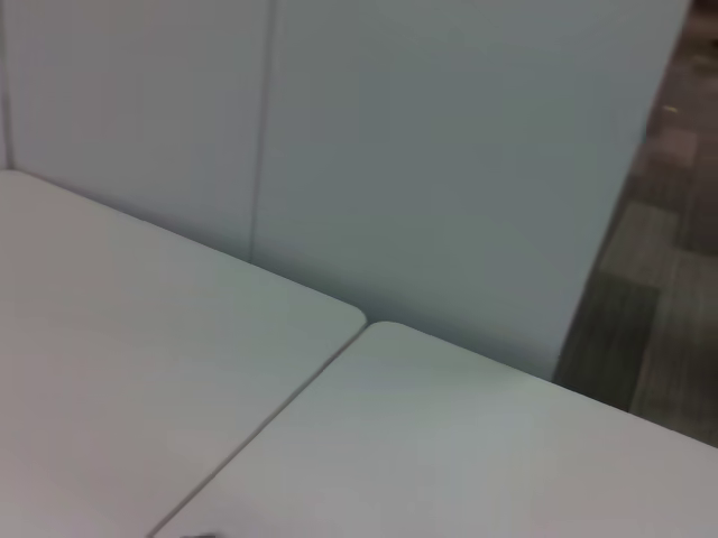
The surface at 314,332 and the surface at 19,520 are 13.1 in apart.
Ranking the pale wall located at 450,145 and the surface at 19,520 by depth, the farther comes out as the pale wall located at 450,145.
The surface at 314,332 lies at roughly 28.8 in from the camera.
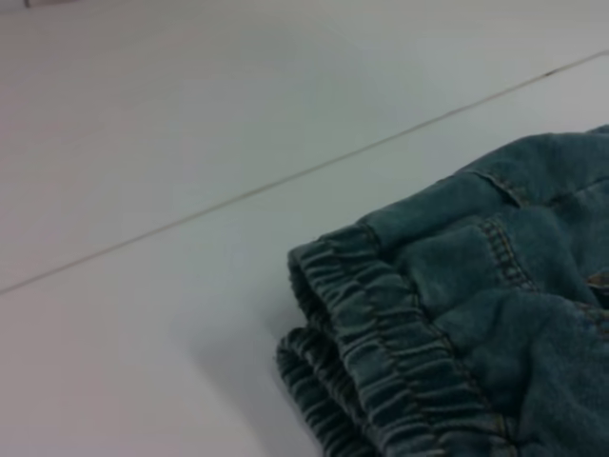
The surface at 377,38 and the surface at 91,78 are 11.0 in apart.
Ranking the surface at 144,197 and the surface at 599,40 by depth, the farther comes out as the surface at 599,40.
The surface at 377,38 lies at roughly 22.8 in from the camera.
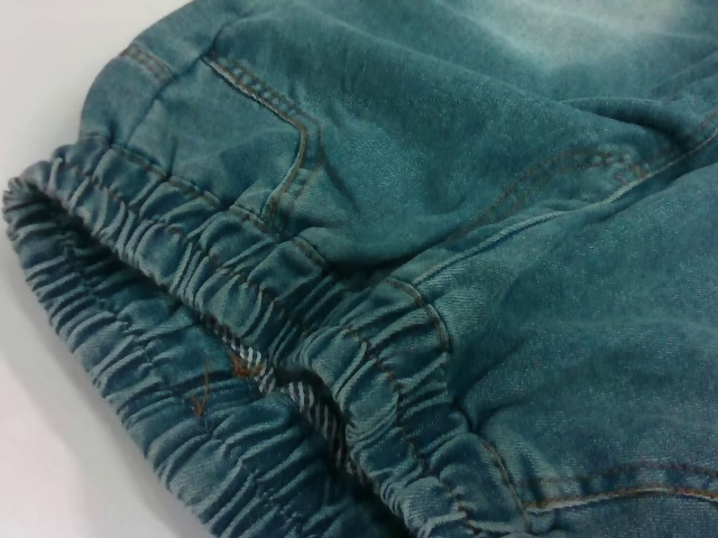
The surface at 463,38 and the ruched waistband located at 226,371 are 8.6 in apart.
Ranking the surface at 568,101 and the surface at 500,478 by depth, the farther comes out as the surface at 568,101.
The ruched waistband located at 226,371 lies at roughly 8.5 in from the camera.
